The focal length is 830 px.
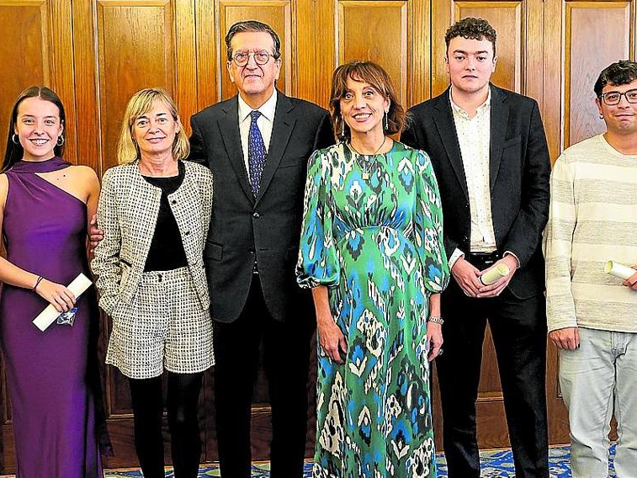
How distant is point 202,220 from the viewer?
2700 mm

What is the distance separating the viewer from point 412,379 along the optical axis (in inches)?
99.9

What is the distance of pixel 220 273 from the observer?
2.71 metres

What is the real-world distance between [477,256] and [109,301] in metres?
1.22

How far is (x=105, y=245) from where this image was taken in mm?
2637

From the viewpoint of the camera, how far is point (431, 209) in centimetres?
257

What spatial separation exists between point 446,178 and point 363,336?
2.09 ft

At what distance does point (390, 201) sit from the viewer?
8.26ft

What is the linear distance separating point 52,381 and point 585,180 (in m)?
1.87

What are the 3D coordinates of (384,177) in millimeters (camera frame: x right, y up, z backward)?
(203, 188, -2539)

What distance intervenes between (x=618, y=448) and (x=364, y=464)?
856 millimetres

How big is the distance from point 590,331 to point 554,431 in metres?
1.17

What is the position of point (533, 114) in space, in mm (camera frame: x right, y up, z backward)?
(739, 425, -2810)

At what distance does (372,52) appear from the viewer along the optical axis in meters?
3.44

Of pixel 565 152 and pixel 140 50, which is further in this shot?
pixel 140 50

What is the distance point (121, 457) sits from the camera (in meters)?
3.56

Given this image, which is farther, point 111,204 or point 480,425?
point 480,425

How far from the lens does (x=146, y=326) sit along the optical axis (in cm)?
260

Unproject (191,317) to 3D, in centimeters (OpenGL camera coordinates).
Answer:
(-40, -25, -264)

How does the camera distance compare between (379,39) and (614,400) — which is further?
(379,39)

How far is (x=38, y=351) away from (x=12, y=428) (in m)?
0.97
